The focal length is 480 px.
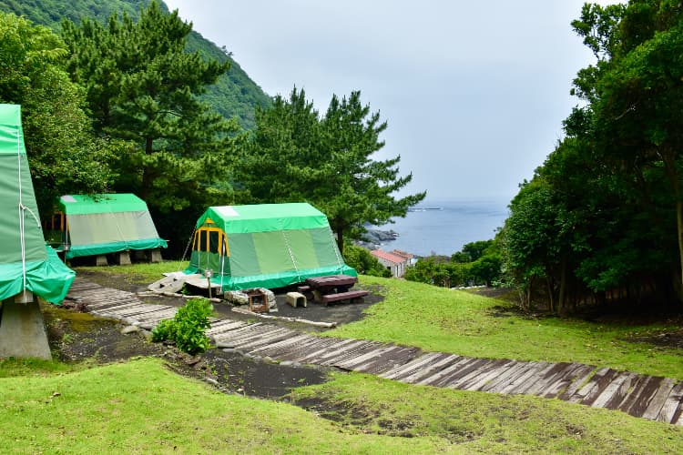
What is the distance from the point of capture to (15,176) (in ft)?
24.7

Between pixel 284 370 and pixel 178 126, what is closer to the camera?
pixel 284 370

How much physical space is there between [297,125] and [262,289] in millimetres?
17104

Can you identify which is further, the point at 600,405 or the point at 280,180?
the point at 280,180

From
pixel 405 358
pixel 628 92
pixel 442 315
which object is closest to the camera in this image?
pixel 405 358

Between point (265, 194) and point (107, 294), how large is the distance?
13.8 metres

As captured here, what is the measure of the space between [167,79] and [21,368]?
2106 cm

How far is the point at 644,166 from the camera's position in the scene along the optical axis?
41.6 ft

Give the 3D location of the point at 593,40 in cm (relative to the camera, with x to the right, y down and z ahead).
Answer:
(702, -522, 1334)

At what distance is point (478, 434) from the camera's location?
5.27 meters

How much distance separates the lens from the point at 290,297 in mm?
14109

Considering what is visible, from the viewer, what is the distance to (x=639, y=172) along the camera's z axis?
475 inches

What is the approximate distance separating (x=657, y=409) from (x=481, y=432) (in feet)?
7.96

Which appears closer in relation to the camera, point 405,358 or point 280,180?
point 405,358

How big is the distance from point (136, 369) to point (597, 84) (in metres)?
11.0

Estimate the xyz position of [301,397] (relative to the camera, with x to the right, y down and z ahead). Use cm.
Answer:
(-55, 238, 669)

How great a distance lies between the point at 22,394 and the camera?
527cm

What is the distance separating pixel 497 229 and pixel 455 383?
72.0 ft

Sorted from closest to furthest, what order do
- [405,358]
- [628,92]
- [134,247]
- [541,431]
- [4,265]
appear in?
[541,431]
[4,265]
[405,358]
[628,92]
[134,247]

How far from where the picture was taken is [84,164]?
14.6 metres

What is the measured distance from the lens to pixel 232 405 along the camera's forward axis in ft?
18.3

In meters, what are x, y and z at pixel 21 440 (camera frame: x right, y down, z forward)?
(-2.90, 1.94, 4.34)

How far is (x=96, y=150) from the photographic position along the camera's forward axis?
16.6 metres
